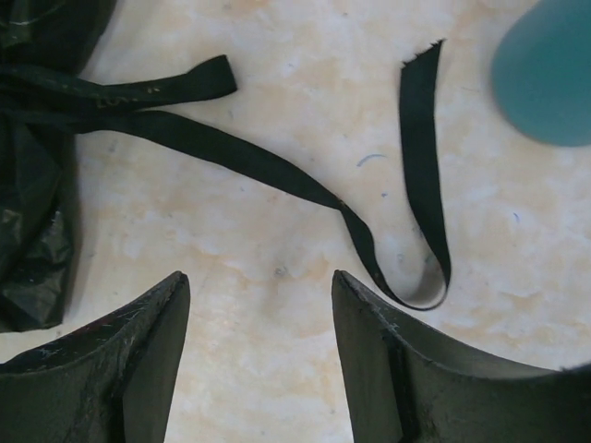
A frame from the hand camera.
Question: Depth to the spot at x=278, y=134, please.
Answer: The depth is 28.7cm.

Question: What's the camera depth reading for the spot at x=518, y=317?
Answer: About 27.7cm.

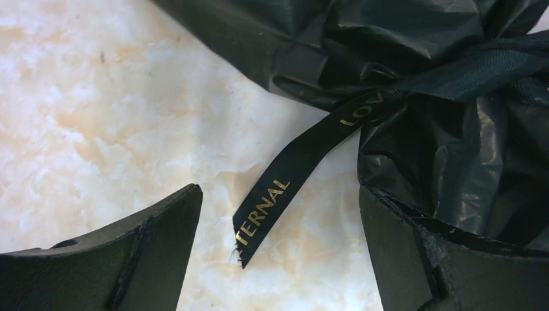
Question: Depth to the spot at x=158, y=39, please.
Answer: The depth is 18.8cm.

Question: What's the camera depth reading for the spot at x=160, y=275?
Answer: About 9.9cm.

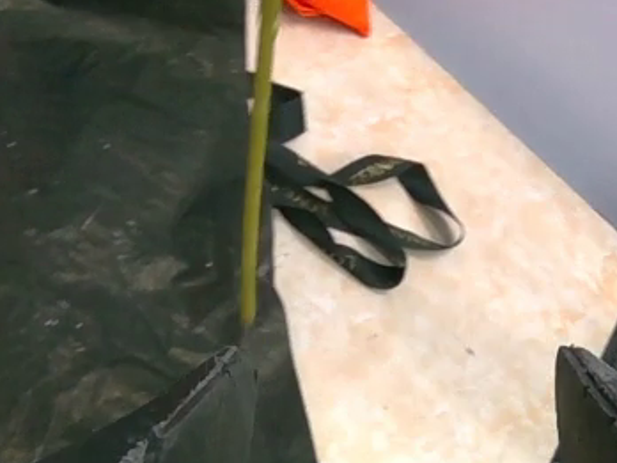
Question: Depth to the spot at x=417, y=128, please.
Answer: The depth is 65.5cm.

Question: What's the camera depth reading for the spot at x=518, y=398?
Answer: About 50.5cm.

